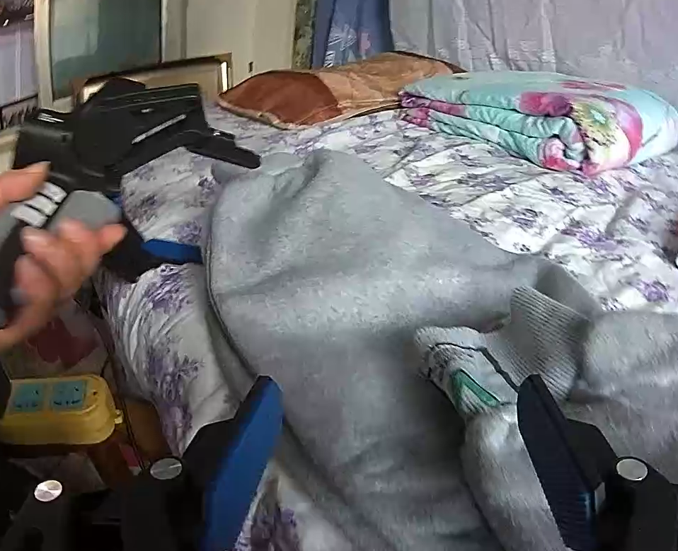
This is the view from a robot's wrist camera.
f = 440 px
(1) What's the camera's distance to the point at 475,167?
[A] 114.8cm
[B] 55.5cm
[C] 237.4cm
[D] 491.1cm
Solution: [B] 55.5cm
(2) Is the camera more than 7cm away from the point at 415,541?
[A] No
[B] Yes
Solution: [B] Yes
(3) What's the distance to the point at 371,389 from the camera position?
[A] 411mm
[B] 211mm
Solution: [B] 211mm
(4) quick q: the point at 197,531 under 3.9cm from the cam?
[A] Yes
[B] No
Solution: [B] No
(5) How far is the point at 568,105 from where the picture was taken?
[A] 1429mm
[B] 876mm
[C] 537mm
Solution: [C] 537mm
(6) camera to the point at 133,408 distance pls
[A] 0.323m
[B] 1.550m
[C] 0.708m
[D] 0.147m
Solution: [A] 0.323m
